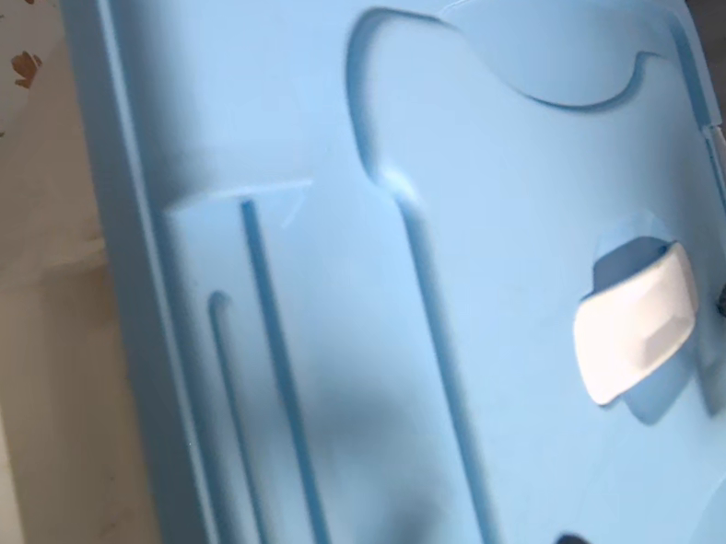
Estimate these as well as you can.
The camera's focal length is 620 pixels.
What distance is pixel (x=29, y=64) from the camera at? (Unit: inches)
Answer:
9.4
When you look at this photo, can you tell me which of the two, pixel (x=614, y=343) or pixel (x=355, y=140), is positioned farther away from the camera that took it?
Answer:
pixel (x=614, y=343)
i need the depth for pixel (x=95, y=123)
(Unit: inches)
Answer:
3.1
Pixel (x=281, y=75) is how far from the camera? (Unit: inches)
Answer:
3.8
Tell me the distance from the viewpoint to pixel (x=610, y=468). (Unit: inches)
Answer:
6.7
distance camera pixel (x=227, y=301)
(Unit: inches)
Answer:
3.2
